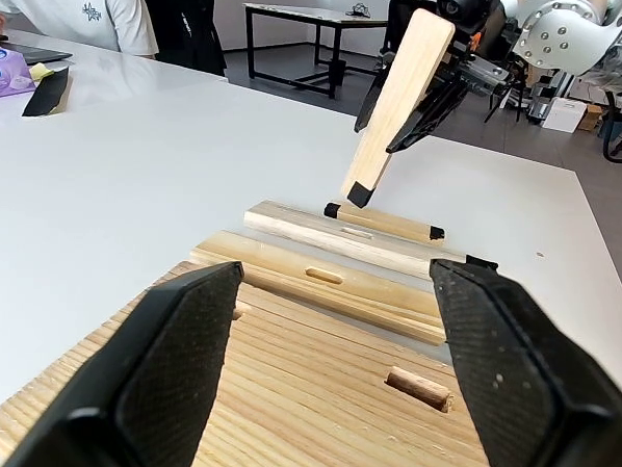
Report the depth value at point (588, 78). 0.269 m.
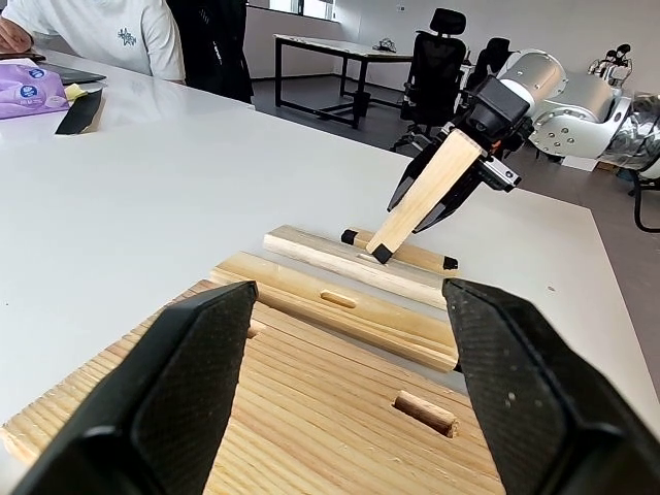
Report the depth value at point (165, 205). 0.373 m.
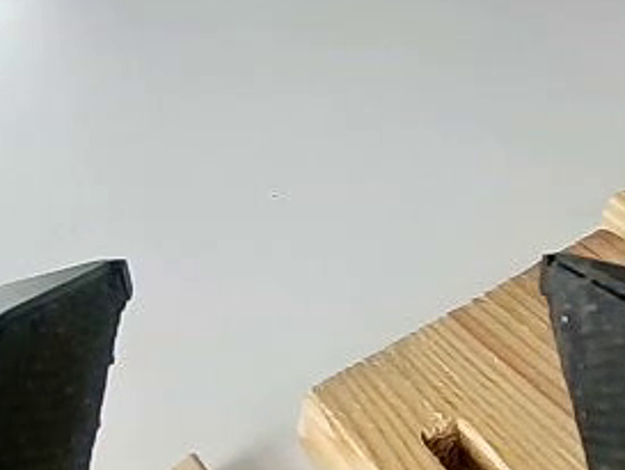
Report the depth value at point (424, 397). 0.205 m.
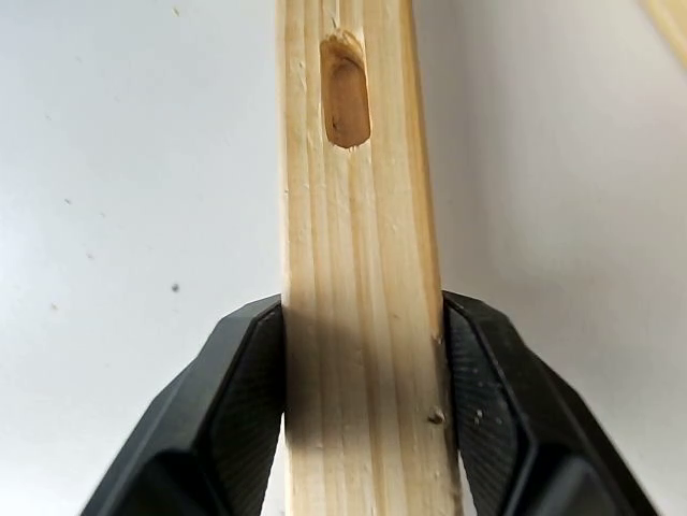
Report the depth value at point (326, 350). 0.080 m.
